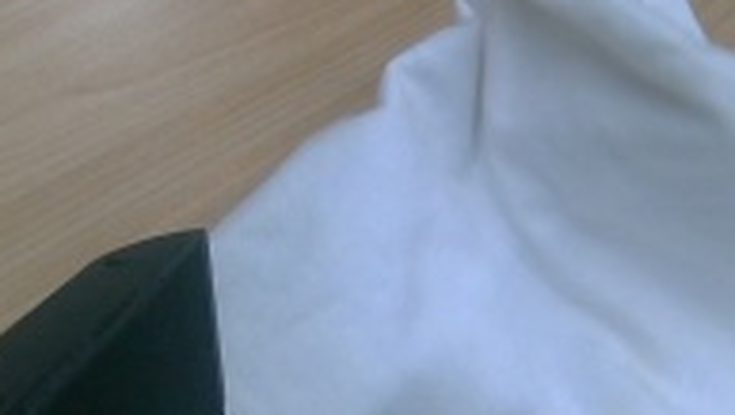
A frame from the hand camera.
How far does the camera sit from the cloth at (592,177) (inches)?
about 8.2 inches
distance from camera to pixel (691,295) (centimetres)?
about 19.4 centimetres
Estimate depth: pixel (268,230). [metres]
about 0.196 metres
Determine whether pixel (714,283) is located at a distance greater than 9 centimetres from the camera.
yes
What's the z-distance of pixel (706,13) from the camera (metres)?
about 0.291 metres
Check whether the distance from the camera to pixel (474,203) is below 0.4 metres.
yes
